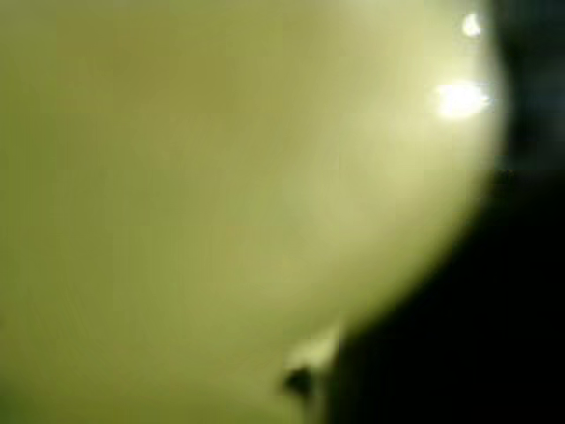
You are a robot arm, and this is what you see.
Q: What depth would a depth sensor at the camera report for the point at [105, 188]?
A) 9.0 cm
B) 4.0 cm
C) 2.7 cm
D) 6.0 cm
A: A
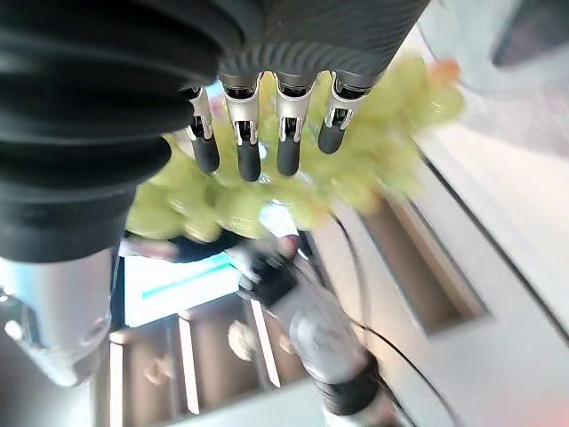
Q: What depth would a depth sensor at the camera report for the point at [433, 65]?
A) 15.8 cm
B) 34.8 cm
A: A
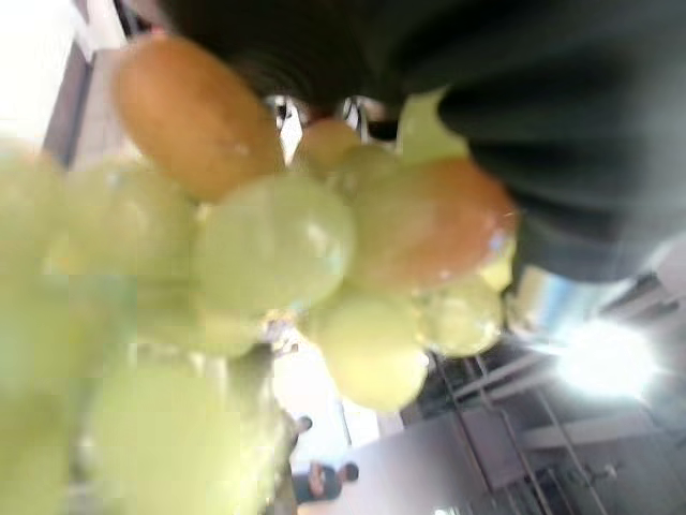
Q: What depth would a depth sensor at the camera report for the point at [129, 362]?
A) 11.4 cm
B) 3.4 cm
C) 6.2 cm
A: C
